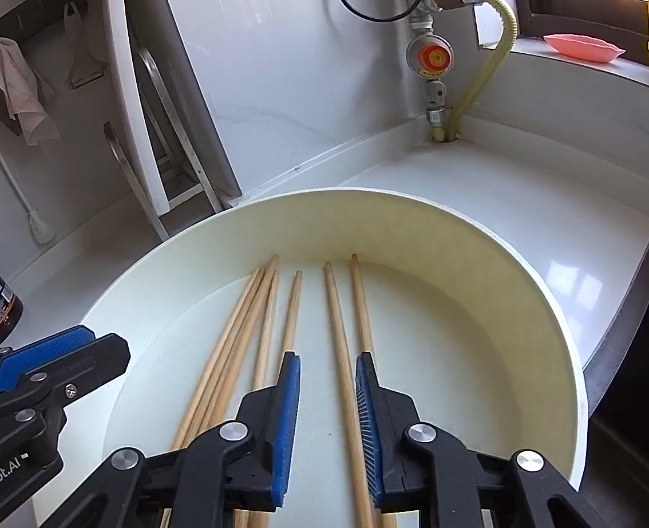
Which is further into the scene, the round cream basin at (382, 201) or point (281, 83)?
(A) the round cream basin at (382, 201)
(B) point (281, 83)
(B) point (281, 83)

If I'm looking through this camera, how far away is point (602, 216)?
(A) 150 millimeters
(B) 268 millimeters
(B) 268 millimeters

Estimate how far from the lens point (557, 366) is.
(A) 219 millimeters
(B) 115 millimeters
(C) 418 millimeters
(B) 115 millimeters

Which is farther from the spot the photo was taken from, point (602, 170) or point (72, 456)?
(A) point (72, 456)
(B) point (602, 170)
(B) point (602, 170)

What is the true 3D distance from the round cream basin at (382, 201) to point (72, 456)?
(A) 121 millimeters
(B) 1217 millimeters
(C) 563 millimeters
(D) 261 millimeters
(D) 261 millimeters

